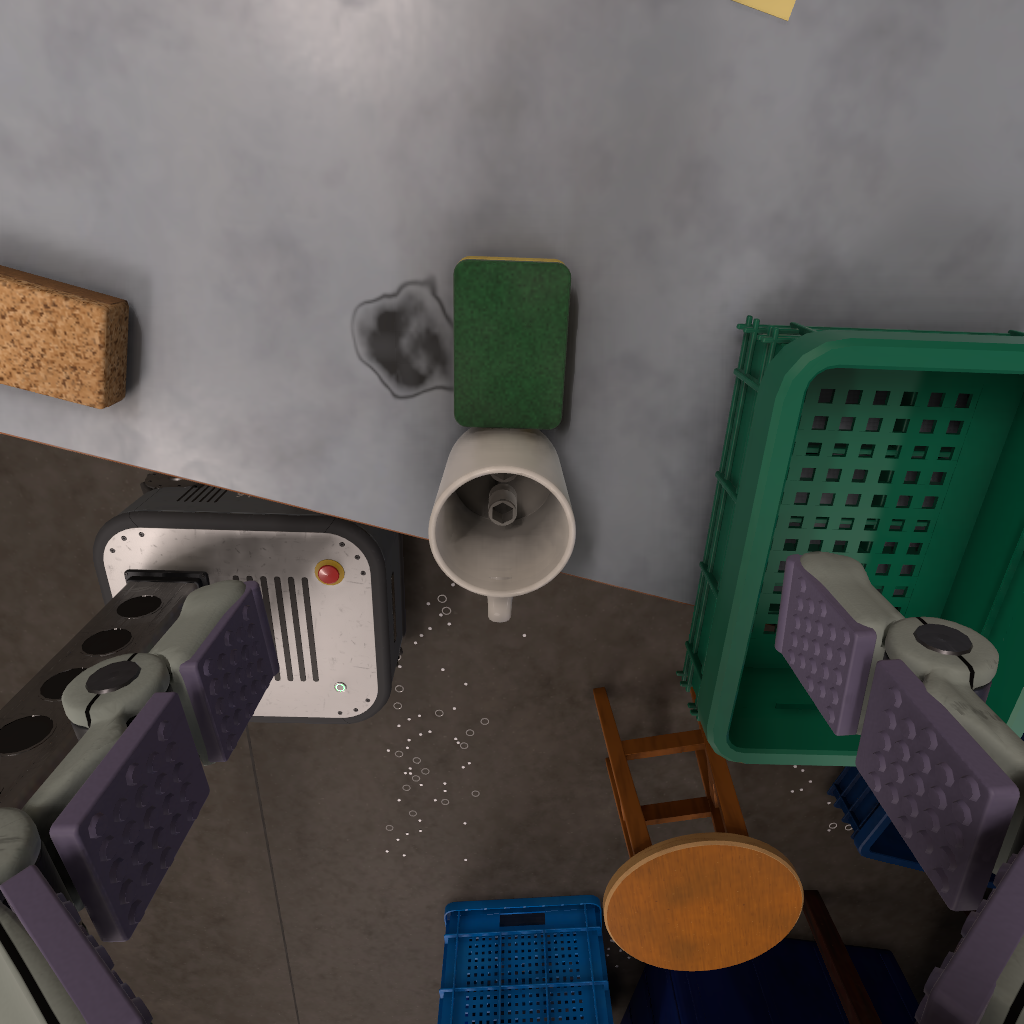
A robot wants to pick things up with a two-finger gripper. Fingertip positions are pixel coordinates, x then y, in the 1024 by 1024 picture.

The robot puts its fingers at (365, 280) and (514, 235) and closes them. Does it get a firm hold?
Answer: No

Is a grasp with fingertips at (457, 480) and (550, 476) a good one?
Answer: No

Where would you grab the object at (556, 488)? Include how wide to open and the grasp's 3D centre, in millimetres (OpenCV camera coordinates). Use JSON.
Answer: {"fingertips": [[433, 462], [586, 498]], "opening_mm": 89, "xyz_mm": [0, -18, 374]}

